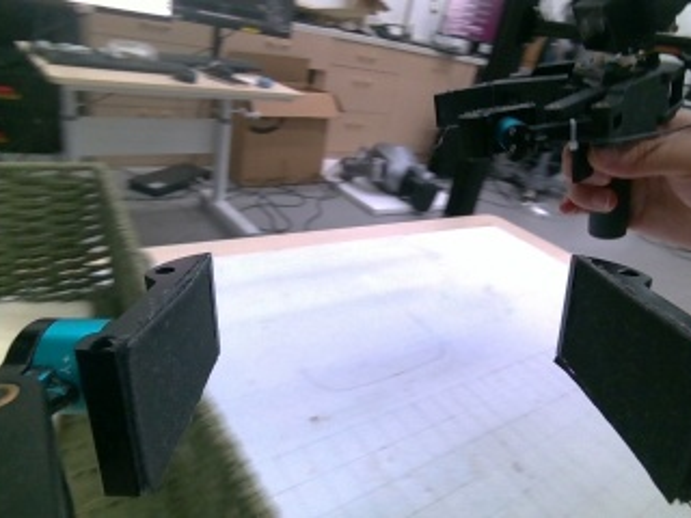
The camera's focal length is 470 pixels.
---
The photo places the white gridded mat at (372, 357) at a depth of 0.41 metres.
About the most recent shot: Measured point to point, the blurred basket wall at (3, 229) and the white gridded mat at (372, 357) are 0.30 metres apart.
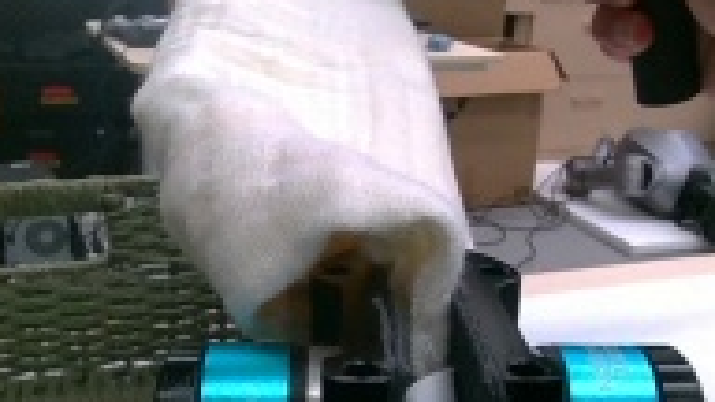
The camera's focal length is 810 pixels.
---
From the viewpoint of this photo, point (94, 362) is 0.45 metres away.
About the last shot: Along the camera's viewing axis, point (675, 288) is 0.63 metres out.
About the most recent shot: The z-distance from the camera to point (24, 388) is 0.43 metres.
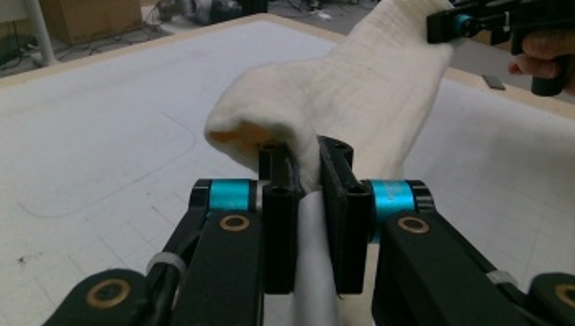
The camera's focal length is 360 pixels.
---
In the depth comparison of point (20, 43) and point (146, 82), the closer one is point (146, 82).
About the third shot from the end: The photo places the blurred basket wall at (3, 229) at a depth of 0.34 metres.
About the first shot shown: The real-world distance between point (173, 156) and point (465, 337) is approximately 2.39 metres.
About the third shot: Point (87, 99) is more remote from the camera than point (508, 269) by 0.11 metres.
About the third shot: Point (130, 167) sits 0.28 metres from the camera.
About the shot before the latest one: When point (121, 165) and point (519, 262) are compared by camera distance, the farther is point (121, 165).
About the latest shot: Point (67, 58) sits 1.91 metres from the camera.
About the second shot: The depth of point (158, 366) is 0.46 metres.
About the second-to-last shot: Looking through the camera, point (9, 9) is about 2.78 metres away.
